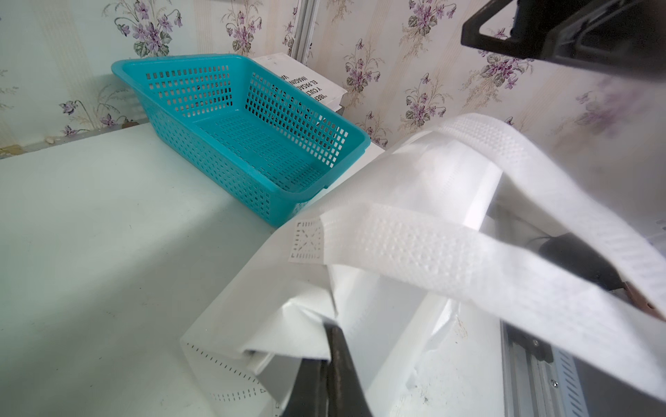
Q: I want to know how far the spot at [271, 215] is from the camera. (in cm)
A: Around 33.6 cm.
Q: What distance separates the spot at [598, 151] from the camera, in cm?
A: It's about 54.3 cm away.
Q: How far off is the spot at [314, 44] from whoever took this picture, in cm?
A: That's 73.3 cm.
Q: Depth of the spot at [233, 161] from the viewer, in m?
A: 0.277 m from the camera.
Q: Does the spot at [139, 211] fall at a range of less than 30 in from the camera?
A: Yes
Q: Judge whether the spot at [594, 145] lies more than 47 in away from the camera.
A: No
